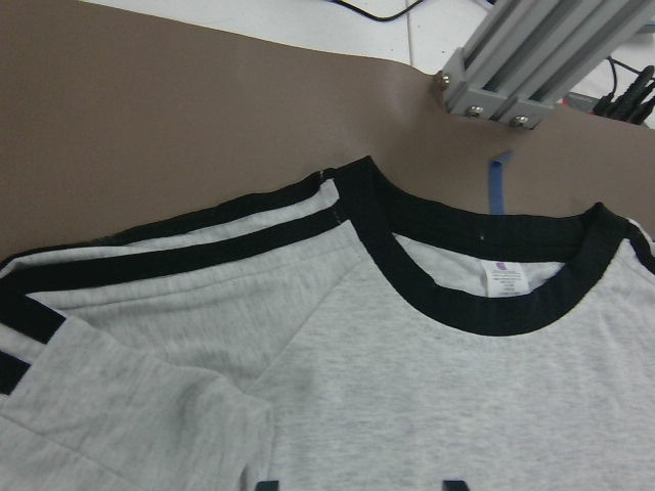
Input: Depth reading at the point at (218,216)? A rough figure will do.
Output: 231 mm.
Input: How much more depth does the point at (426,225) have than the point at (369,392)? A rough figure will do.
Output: 42 mm.
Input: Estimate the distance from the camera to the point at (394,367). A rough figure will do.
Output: 228 mm.
